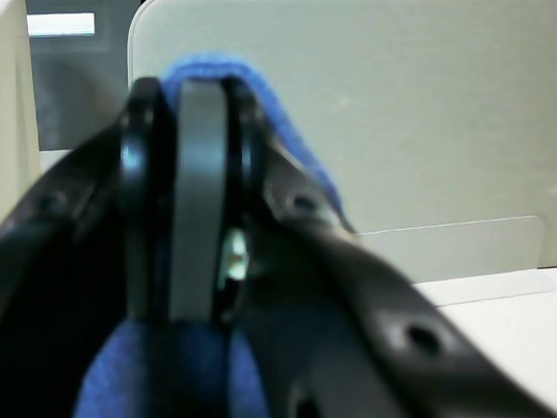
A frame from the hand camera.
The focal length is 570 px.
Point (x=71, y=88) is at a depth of 247.6 cm.
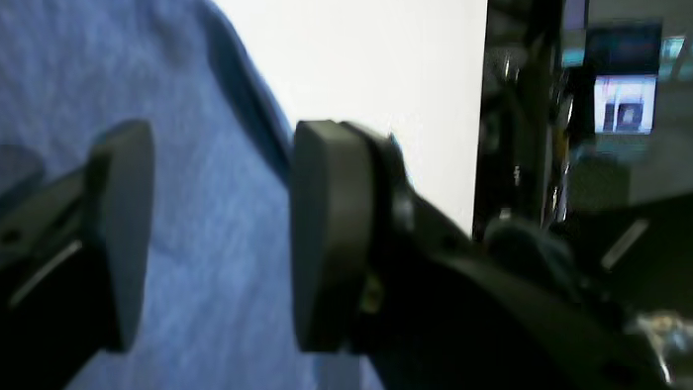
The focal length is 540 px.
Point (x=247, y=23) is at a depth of 24.8 cm.
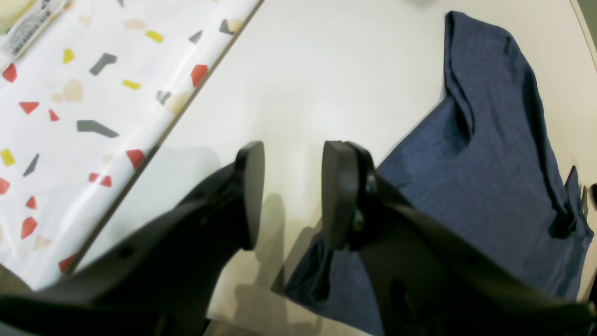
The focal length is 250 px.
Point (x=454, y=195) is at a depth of 28.5 cm.
